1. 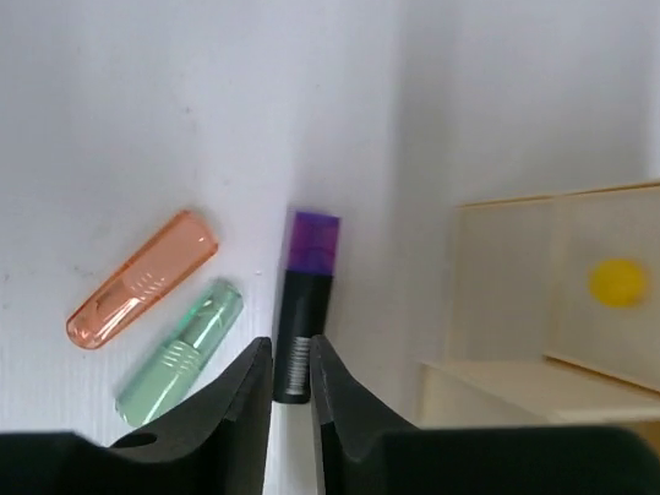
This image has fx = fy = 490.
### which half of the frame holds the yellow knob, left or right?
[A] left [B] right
B

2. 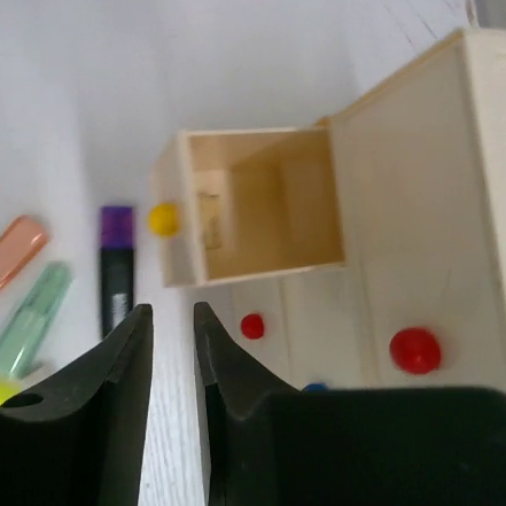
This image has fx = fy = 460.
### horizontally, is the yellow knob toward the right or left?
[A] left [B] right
A

